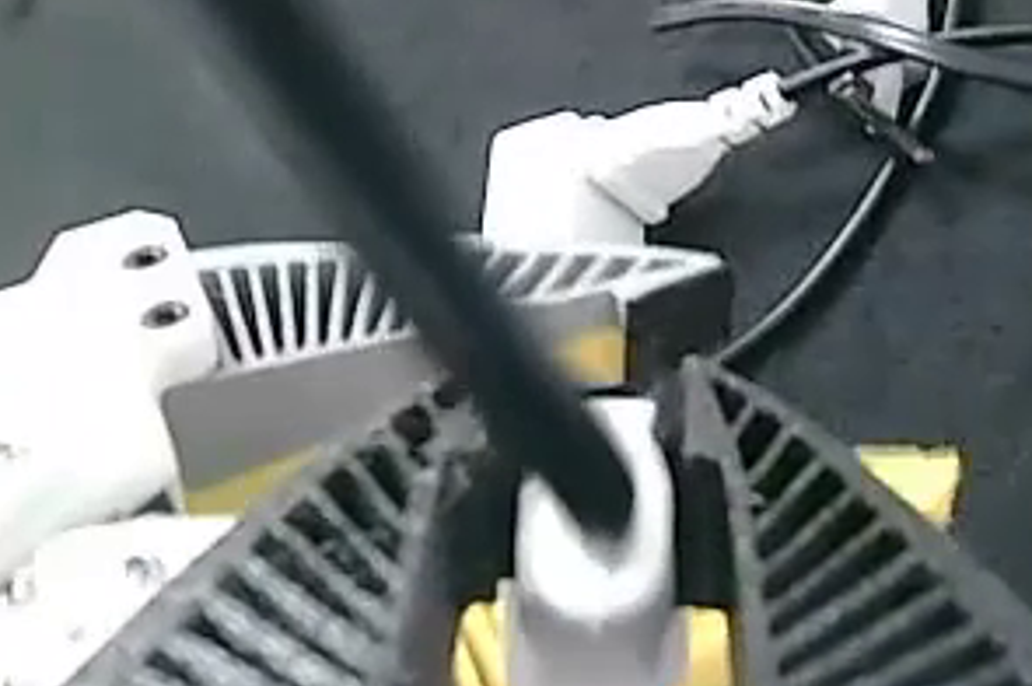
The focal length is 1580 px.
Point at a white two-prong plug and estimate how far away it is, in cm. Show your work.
Position in the image: (585, 586)
Endpoints: (513, 564), (676, 551)
Span in the image = √((676 - 513)² + (564 - 551)²) = 164 px
Actual span ≈ 1.2 cm
Distance = focal length · actual span / span in the image = 1580 · 1.2 / 164 = 11.6 cm
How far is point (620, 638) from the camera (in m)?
0.114
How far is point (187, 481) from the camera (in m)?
0.168
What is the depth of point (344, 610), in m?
0.098
